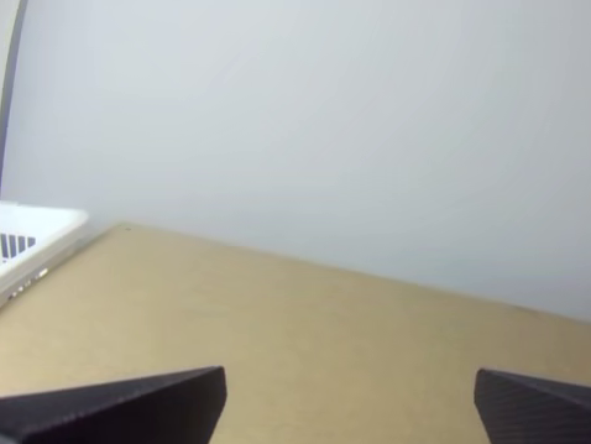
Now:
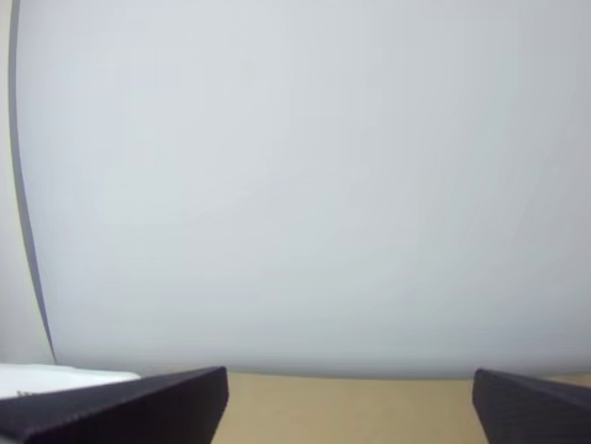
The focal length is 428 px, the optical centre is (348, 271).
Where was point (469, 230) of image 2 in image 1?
[437, 139]
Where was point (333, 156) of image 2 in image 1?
[322, 43]
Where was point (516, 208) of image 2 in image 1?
[485, 128]
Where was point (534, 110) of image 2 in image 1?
[516, 45]
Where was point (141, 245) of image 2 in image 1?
[114, 101]
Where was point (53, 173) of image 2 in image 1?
[49, 24]
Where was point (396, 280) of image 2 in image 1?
[357, 173]
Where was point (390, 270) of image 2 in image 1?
[353, 162]
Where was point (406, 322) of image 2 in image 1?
[359, 220]
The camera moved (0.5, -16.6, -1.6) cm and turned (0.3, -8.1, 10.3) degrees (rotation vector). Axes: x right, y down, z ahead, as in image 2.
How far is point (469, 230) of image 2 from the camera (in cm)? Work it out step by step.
Match in image 1: (437, 139)
Lens distortion: too large to triangulate
Depth by eye: about 61.3 cm
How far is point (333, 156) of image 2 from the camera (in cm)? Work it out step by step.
Match in image 1: (322, 43)
Lens distortion: too large to triangulate
Depth by eye: about 58.7 cm
